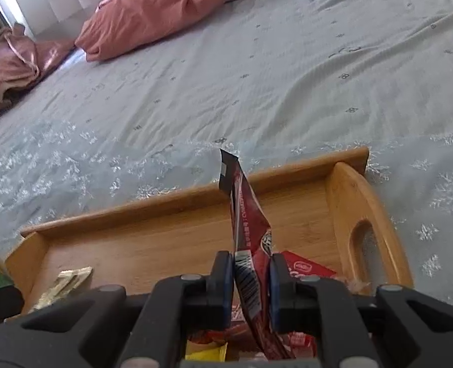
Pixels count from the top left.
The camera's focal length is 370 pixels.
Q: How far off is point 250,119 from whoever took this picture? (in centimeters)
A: 44.0 centimeters
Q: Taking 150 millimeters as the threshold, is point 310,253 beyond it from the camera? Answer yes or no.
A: yes
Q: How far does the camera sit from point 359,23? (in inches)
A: 22.7 inches
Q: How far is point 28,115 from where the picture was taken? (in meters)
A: 0.897 meters
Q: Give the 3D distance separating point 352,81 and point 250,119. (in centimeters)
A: 13.4 centimeters
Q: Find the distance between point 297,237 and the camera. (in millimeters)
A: 274 millimeters
